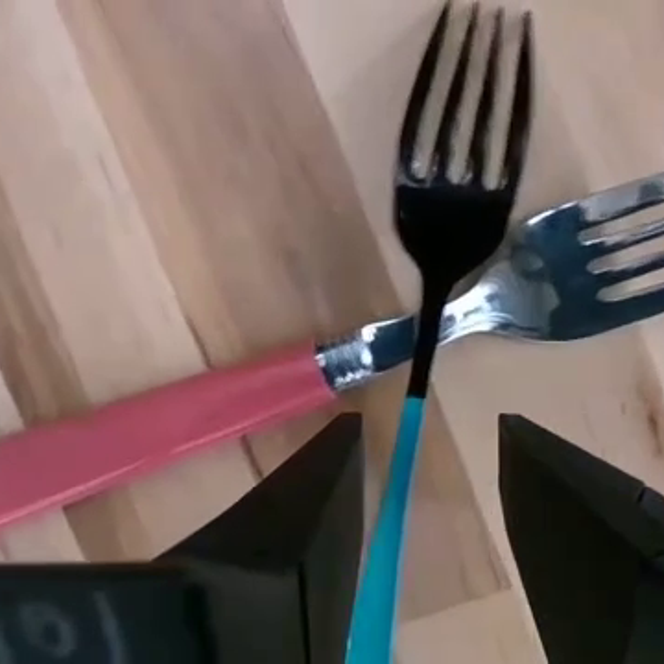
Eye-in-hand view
The off-center distance of the fork at (450,211) from the gripper centerline is 0.3 cm to the right.
The off-center distance of the teal handle from the gripper centerline is 1.2 cm to the left.
Looking down the gripper's axis, the fingertips are behind the fork at (450,211) by 2.3 cm.
